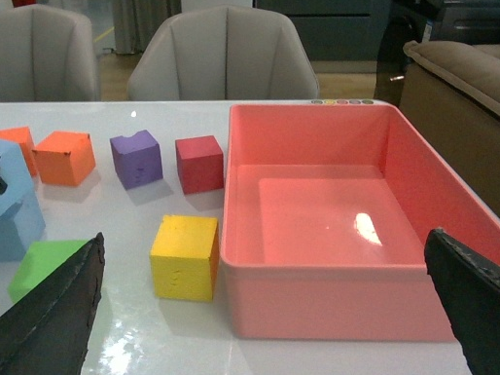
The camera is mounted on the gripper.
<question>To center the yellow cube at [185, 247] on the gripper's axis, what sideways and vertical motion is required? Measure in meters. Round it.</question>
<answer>Left: 0.04 meters, then down: 0.20 meters</answer>
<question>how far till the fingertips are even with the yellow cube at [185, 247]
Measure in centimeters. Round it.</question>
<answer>21 centimeters</answer>
